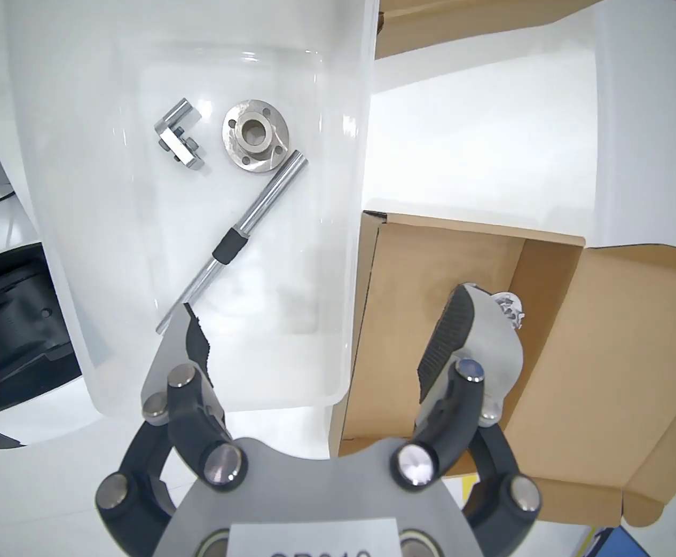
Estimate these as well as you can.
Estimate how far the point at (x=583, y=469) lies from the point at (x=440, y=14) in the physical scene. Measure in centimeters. It's about 54.4 centimeters.
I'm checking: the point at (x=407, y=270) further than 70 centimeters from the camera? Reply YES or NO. NO
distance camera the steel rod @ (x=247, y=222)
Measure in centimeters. Roughly 24.3 centimeters.
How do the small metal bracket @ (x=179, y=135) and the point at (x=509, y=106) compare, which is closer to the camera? The small metal bracket @ (x=179, y=135), by the look of it.
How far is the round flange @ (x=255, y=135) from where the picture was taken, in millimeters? The camera is 224 millimeters from the round flange @ (x=255, y=135).
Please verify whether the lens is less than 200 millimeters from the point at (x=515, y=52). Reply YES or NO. NO
